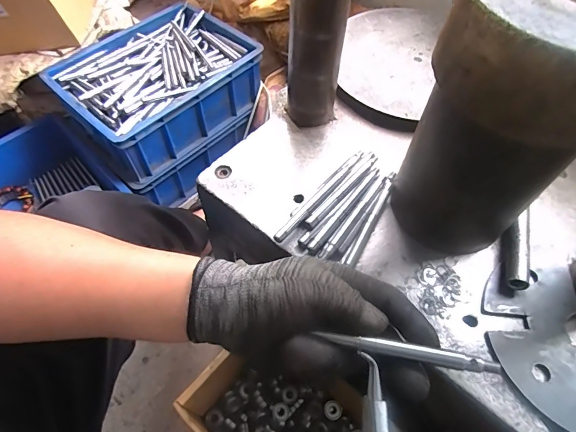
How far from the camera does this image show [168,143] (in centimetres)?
87.5

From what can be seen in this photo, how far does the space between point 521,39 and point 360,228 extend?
0.242 m

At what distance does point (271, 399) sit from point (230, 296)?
19.47 inches

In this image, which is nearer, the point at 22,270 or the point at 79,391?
the point at 22,270

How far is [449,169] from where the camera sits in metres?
0.359

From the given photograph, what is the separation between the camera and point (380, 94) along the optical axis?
1.782 feet

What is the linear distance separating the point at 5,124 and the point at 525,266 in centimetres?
119.4

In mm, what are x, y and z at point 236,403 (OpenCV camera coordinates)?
(-93, 340, 702)

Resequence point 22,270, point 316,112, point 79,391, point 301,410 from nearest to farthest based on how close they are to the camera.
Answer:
1. point 22,270
2. point 79,391
3. point 316,112
4. point 301,410

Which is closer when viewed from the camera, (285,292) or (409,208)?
(285,292)

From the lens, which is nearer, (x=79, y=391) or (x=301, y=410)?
(x=79, y=391)

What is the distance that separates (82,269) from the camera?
0.959 feet

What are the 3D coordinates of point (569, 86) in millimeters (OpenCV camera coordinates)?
(165, -76, 227)

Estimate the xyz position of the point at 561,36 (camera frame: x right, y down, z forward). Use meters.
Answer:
(0.156, -0.102, 0.221)

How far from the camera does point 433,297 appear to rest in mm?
401

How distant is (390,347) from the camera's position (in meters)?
0.263

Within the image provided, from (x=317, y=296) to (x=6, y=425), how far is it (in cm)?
32.7

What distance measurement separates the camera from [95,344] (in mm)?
401

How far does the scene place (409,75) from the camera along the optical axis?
1.842 ft

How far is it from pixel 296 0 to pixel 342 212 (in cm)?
23.0

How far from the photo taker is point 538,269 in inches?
16.34

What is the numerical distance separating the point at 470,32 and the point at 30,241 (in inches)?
13.76

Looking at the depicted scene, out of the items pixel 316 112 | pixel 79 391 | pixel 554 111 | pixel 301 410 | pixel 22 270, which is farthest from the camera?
pixel 301 410
